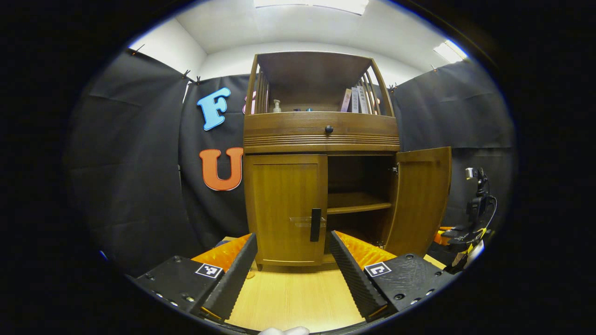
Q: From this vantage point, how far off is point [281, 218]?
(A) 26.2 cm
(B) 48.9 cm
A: B
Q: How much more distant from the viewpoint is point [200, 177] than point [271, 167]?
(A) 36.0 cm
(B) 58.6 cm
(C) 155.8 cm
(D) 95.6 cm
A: A
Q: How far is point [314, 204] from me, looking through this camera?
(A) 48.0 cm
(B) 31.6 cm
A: A
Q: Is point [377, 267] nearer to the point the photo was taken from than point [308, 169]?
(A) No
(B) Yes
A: B
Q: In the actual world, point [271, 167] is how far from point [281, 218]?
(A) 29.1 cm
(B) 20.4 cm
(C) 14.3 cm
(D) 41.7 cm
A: B
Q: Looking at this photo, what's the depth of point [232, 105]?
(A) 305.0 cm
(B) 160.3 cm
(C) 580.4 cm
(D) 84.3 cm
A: D
